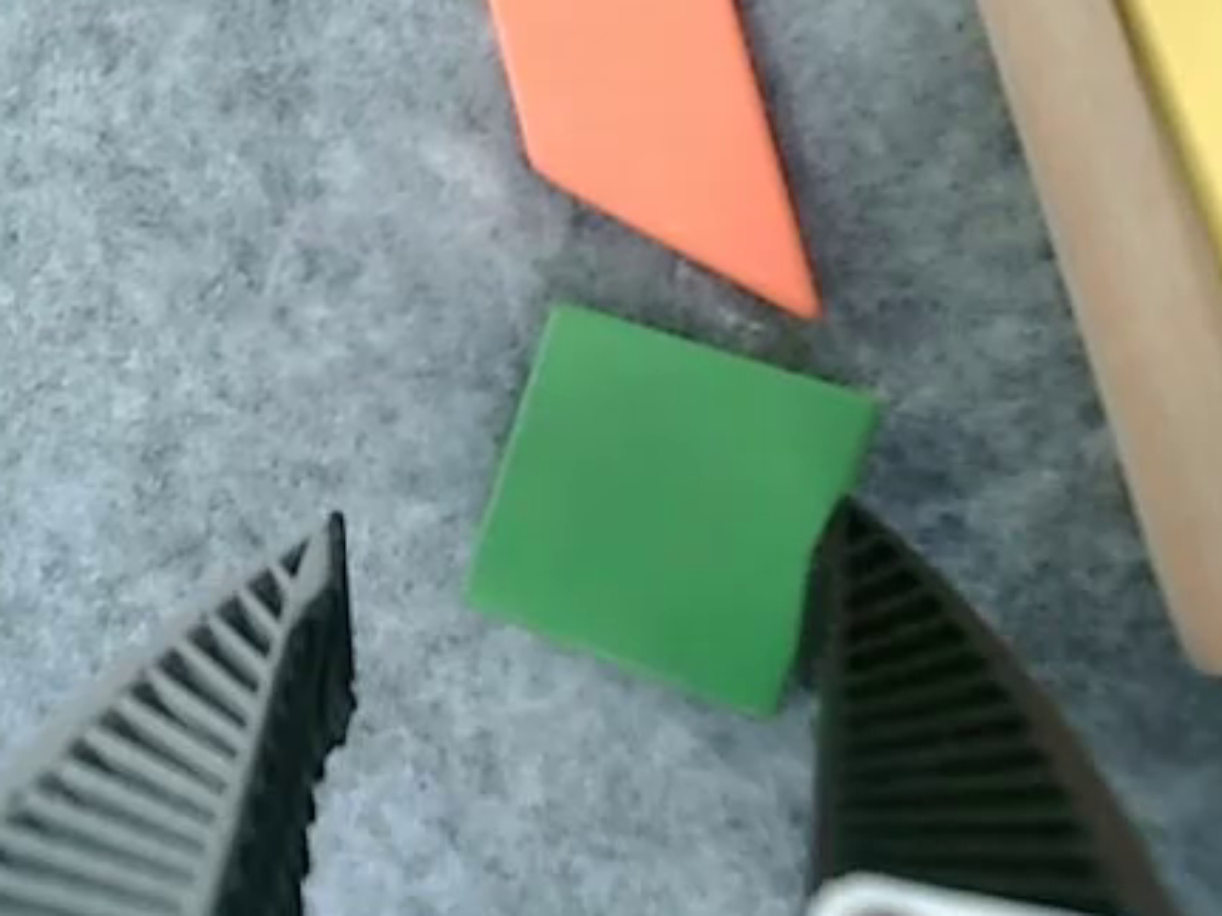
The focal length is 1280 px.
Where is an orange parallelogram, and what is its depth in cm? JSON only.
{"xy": [611, 1], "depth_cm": 13.8}
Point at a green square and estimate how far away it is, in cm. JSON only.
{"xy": [673, 477], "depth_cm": 13.5}
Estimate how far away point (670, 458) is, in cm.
13.5
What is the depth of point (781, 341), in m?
0.142
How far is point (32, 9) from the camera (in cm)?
16.7
